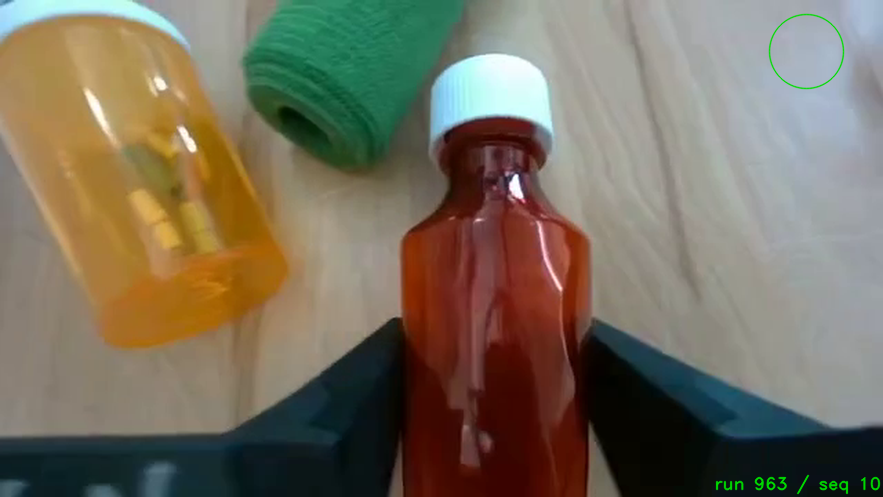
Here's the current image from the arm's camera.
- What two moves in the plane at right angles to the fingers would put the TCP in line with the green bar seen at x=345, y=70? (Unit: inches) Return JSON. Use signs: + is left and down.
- {"left_in": 1.3, "down_in": -2.4}
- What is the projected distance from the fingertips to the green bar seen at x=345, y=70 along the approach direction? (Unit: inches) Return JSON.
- {"value_in": 0.8}
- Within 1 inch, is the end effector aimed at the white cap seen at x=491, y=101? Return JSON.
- {"value": false}
